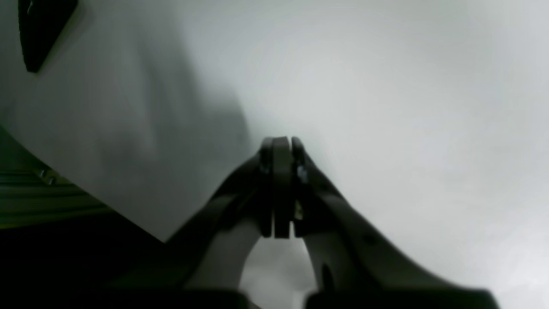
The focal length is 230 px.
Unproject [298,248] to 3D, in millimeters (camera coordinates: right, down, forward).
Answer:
(16, 74, 189)

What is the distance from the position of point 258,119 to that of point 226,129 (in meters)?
0.035

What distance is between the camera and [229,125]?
225 millimetres

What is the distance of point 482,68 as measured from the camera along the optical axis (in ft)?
0.504

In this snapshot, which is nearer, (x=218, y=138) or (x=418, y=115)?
(x=418, y=115)

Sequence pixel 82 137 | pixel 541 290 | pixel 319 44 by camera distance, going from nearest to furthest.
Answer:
pixel 541 290, pixel 319 44, pixel 82 137

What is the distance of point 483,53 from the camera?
15.4 cm

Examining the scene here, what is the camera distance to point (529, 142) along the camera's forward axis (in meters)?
0.141

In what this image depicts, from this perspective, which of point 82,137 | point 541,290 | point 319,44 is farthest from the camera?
point 82,137

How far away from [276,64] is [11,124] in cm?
38.0

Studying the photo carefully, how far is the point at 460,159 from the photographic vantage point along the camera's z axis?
0.504 ft

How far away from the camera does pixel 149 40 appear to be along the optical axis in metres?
0.257

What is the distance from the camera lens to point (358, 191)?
176 millimetres

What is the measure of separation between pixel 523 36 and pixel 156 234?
1.131ft

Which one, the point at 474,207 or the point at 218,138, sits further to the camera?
the point at 218,138

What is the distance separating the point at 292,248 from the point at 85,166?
10.40 inches

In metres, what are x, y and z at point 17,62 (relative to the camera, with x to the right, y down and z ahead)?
(-0.343, -0.123, 0.296)

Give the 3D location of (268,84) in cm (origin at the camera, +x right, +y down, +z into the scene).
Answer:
(-1.0, -6.6, 21.3)

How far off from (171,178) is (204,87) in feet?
0.331

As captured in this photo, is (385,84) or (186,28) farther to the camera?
(186,28)

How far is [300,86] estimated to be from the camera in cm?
20.2

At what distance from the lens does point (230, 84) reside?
0.228 m

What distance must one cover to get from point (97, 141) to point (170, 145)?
102 millimetres
